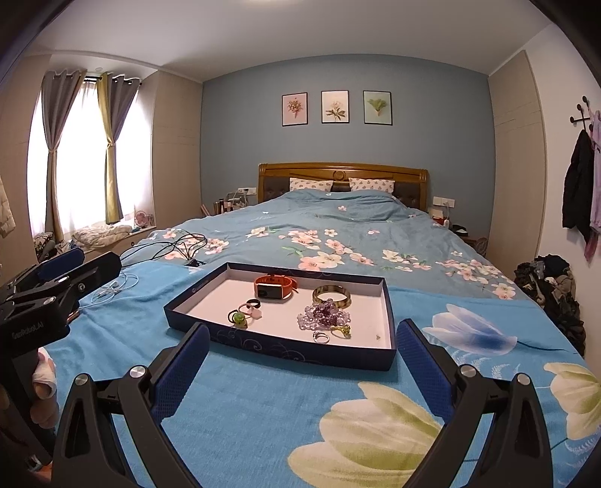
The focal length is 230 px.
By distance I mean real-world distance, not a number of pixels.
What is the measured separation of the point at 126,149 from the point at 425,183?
10.603 feet

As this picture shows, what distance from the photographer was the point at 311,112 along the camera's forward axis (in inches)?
83.16

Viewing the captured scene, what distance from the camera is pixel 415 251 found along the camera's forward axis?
91.0cm

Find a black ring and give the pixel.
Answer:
[253, 303]

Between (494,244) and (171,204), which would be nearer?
(494,244)

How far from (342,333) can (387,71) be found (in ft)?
8.805

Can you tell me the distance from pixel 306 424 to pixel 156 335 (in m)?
0.229

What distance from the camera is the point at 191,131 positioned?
238.7 centimetres

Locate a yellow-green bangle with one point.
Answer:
(332, 294)

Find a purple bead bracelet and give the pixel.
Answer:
[324,315]

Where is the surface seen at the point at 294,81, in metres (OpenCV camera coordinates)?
(-0.081, -2.010, 2.025)

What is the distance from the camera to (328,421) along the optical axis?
16.4cm

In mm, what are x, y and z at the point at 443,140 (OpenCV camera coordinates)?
(1458, -1231, 1807)

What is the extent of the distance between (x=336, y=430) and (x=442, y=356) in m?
0.135

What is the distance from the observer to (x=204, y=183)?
277.3 cm

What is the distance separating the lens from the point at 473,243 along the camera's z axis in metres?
1.967

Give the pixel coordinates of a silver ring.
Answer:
[321, 336]

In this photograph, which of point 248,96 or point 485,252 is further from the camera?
point 248,96

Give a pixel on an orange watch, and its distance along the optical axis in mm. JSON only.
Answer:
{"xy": [273, 288], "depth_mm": 358}

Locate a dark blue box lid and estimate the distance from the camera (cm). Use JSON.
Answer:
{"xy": [277, 343], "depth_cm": 23.5}

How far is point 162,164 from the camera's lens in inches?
82.46

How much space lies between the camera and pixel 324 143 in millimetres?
2201

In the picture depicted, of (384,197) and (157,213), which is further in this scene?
(157,213)
